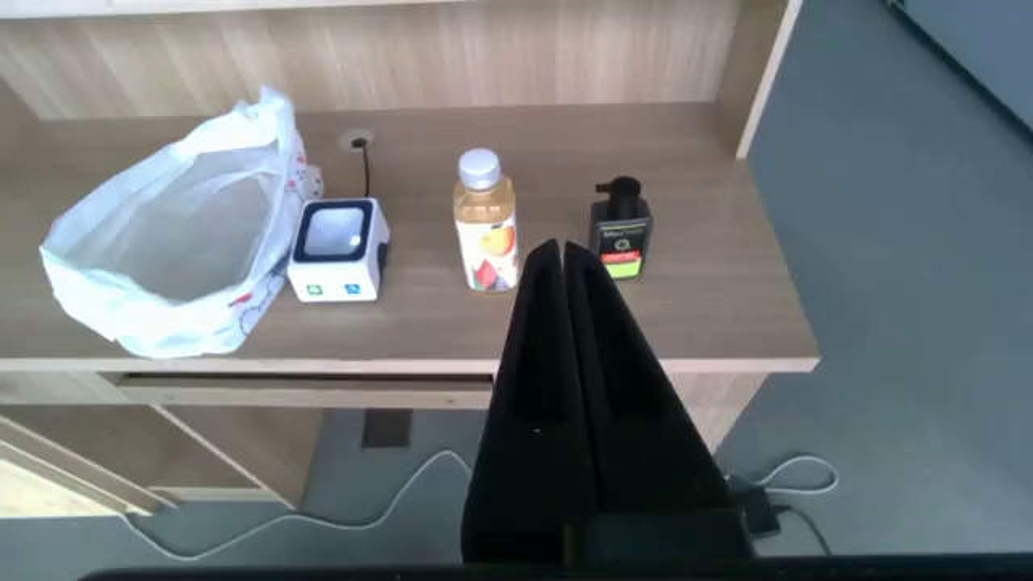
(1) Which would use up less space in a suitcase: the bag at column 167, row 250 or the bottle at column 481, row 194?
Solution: the bottle
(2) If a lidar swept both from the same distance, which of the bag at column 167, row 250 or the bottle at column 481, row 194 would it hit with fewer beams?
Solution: the bottle
